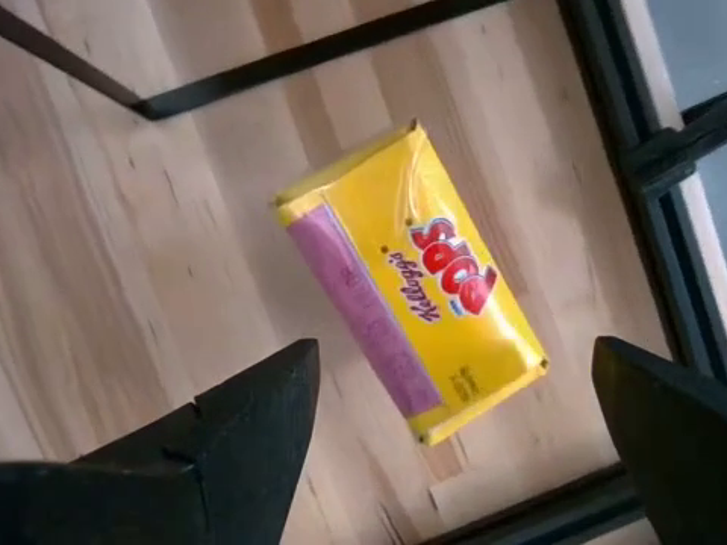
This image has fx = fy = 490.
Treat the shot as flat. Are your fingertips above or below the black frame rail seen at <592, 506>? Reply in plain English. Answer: The fingertips appear above the black frame rail seen at <592, 506> in the shot.
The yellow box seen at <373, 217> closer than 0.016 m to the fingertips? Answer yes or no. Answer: No
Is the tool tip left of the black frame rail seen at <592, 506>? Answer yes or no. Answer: Yes
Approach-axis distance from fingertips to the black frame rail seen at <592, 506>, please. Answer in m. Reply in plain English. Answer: Measured along the approach axis, the fingertips are short of the black frame rail seen at <592, 506> by 0.088 m.
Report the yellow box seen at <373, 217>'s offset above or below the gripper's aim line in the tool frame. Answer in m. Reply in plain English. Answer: In the gripper's own frame, the vertical correction needed to align with the yellow box seen at <373, 217> is 0.028 m up.
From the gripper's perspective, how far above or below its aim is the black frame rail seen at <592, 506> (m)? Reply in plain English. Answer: The vertical component of the black frame rail seen at <592, 506>'s offset from the gripper axis, in the wrist image, is 0.136 m down.
